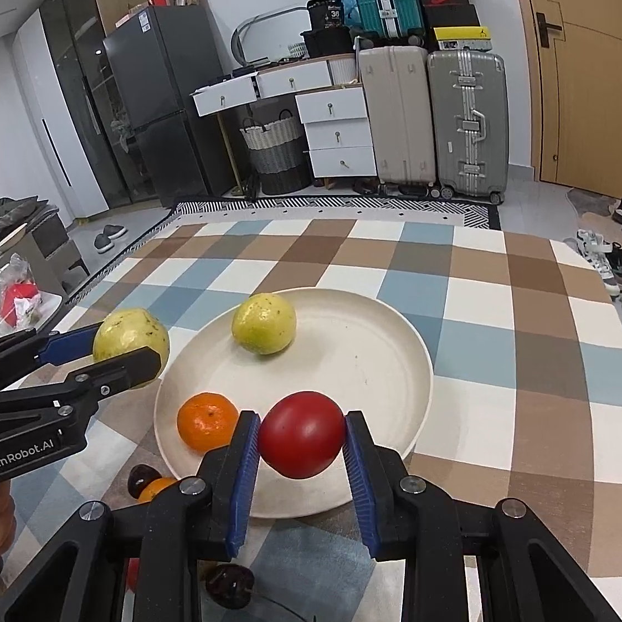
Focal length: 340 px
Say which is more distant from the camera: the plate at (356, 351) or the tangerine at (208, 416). The plate.
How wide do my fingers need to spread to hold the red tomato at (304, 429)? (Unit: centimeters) 3 centimeters.
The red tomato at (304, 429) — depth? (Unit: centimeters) 11 centimeters.
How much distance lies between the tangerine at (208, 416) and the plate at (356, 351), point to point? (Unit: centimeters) 12 centimeters.
